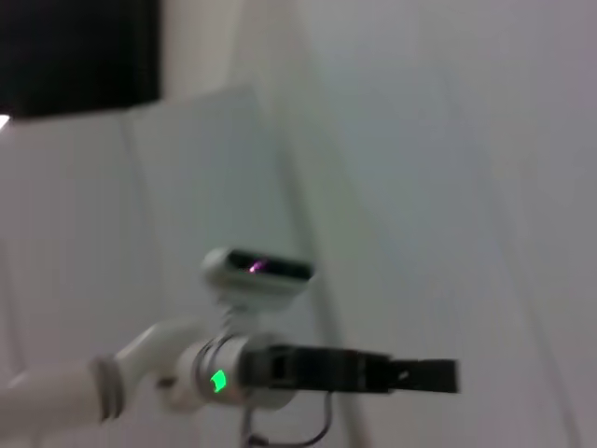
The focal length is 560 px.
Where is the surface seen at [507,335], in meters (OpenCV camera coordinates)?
(0.237, 0.128, 0.665)

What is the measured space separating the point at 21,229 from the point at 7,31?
2474mm

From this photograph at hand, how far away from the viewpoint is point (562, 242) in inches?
21.52

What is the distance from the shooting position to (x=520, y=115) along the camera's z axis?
22.27 inches

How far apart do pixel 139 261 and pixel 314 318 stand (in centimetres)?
52.6

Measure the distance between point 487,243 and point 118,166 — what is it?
1224 mm

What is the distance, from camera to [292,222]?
5.048 feet

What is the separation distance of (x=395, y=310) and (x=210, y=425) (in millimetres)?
785

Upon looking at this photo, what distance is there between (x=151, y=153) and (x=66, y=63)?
7.928ft

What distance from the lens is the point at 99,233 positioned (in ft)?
5.275

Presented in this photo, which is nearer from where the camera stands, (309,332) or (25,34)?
(309,332)

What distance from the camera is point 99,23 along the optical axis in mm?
3531

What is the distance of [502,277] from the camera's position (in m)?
0.649

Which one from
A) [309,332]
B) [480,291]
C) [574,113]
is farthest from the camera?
[309,332]

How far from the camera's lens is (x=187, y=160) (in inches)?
61.36

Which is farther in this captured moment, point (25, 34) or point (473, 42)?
point (25, 34)

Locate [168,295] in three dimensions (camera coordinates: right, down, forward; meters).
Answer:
(-0.385, 0.197, 1.598)

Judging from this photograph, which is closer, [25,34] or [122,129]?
[122,129]

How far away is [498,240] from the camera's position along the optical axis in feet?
2.094

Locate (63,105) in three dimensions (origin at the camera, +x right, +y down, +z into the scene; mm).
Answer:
(-1531, -762, 3625)

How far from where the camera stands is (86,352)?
1557 mm

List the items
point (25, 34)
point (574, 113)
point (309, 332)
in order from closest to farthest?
point (574, 113)
point (309, 332)
point (25, 34)

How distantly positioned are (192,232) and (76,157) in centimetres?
39.6
